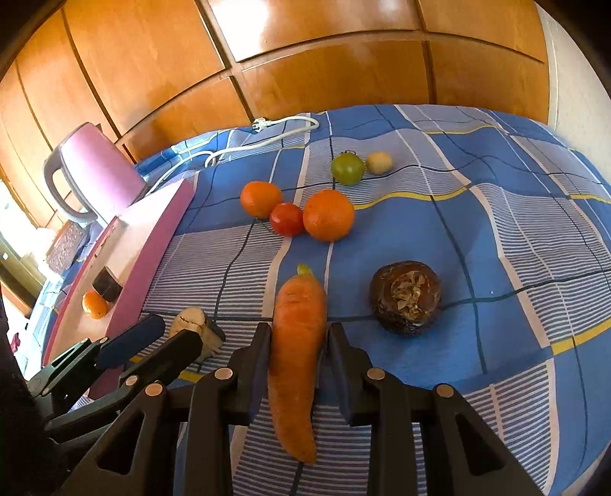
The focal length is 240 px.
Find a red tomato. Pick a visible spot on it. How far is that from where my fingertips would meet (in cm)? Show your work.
Where the fingertips would meet: at (302, 331), depth ≈ 12.9 cm
Red tomato: at (287, 216), depth ≈ 18.3 cm
Ahead = object depth - fingertip depth = 18.3 - 12.9 = 5.4 cm
Right of the fingertips ≈ -1.2 cm
Down from the fingertips ≈ -7.6 cm
Distance = sqrt(ahead^2 + right^2 + down^2) = sqrt(5.4^2 + (-1.2)^2 + (-7.6)^2) = 9.4 cm
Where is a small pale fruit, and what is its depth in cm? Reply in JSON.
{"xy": [378, 162], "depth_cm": 21.0}
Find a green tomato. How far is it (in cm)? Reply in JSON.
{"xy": [346, 166], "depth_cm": 20.7}
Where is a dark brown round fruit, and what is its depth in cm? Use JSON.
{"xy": [404, 290], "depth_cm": 11.0}
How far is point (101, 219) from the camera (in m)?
0.36
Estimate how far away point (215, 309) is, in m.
0.16
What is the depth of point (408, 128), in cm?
26.6
